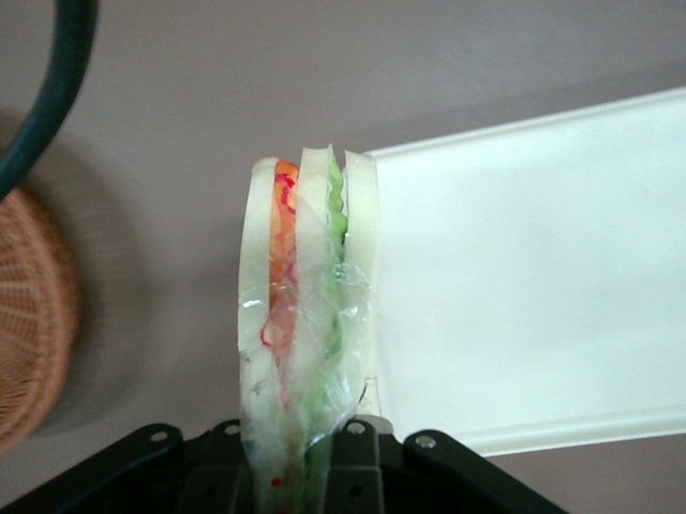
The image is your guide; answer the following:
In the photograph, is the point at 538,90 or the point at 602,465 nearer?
the point at 538,90

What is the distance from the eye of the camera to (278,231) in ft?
0.46

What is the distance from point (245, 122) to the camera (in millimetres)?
315

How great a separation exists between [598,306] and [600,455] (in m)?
0.14

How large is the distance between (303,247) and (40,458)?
1.406 ft

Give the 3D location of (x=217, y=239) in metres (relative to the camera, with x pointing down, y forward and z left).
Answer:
(-0.019, 0.338, 0.105)

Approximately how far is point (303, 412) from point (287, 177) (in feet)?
0.29

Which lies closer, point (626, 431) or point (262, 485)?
point (262, 485)

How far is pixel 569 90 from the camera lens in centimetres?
29.4

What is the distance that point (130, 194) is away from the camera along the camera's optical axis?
1.094 ft

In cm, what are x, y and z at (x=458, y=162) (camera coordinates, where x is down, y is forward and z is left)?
(-7.5, 30.9, -8.4)

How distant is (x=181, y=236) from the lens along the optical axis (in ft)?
1.11

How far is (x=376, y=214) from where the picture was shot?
5.97 inches

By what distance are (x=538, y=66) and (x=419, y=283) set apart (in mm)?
178

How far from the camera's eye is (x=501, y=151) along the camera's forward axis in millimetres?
306

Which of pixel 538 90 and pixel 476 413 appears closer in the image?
pixel 538 90

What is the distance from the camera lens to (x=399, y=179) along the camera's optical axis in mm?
314

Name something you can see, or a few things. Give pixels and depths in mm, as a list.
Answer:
- sandwich (309, 320): 122 mm
